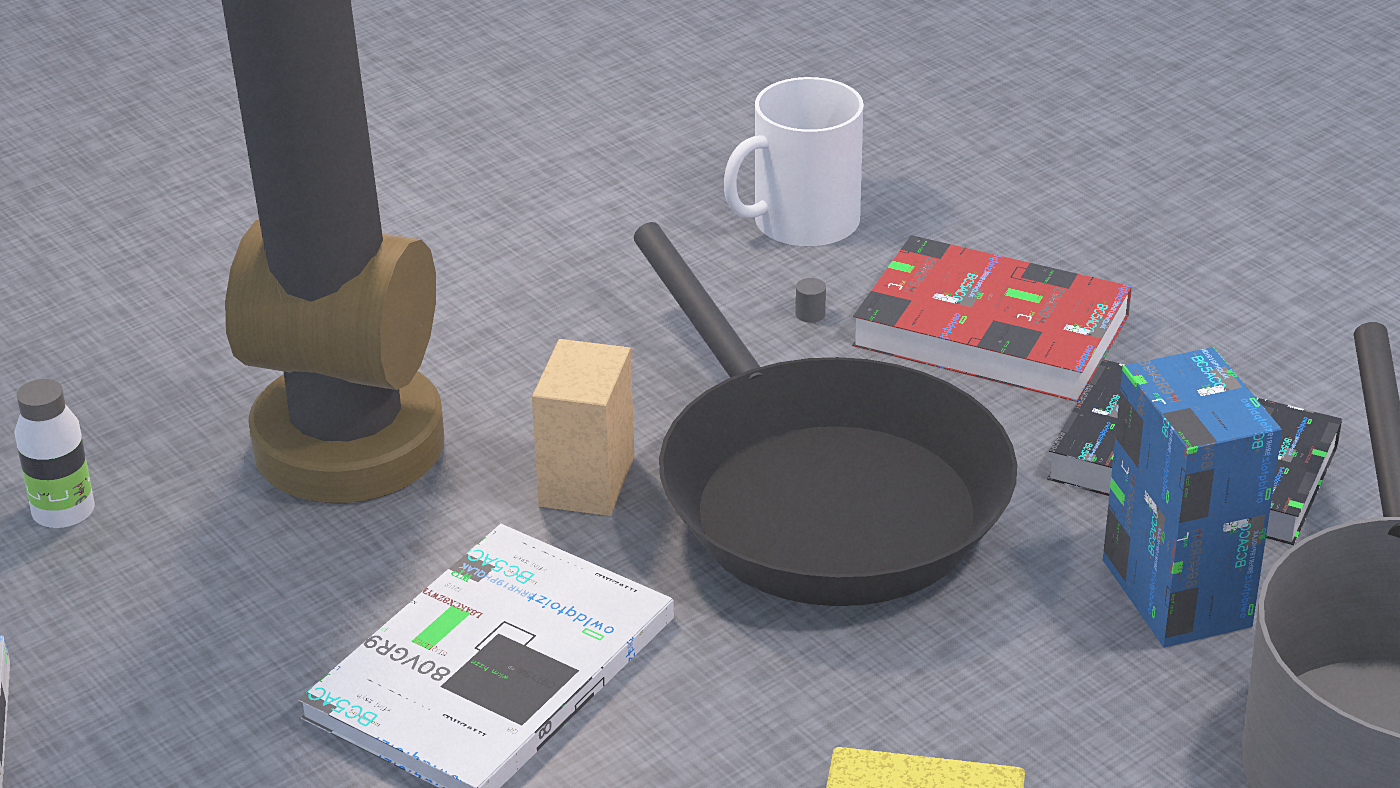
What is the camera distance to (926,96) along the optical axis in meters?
2.224

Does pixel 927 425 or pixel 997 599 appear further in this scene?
pixel 927 425

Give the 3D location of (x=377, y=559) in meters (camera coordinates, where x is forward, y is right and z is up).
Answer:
(1.736, -0.215, -0.111)

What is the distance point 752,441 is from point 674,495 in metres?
0.119

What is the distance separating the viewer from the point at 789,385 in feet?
6.022

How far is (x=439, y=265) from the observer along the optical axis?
2022 mm

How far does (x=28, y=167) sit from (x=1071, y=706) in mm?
1024

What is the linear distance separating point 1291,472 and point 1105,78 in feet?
1.927

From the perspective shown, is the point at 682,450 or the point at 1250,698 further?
the point at 682,450

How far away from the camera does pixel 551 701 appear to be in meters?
1.599

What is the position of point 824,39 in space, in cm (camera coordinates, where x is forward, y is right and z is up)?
(230.7, 11.0, 31.5)

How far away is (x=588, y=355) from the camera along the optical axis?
1.759 m

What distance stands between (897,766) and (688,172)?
732 millimetres

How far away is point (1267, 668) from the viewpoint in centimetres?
149.2

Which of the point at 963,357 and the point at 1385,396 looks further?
the point at 963,357

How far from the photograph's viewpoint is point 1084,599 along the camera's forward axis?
1695mm

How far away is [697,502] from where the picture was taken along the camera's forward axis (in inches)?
69.69
